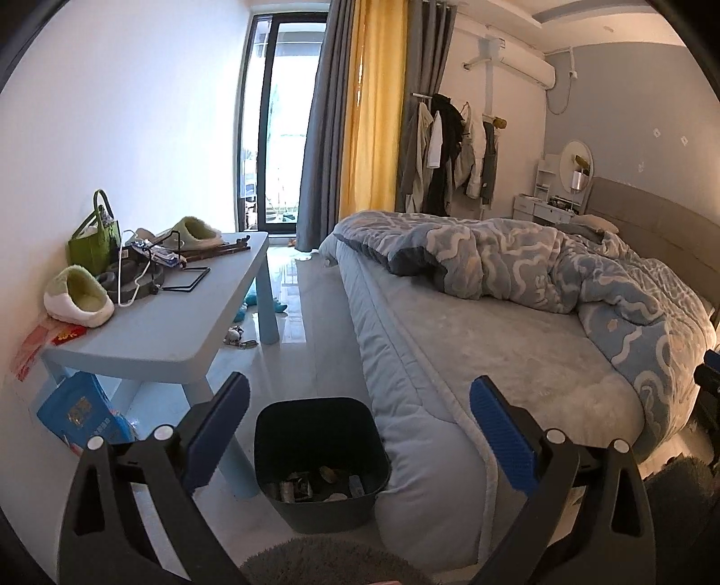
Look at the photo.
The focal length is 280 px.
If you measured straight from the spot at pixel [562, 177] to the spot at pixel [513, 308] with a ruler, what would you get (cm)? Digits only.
242.4
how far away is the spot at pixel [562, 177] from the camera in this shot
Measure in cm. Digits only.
194.6
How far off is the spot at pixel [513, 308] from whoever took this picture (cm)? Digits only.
59.0
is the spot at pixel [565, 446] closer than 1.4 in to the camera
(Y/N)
N
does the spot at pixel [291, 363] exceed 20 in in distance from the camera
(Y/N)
Y
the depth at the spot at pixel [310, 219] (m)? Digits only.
2.051
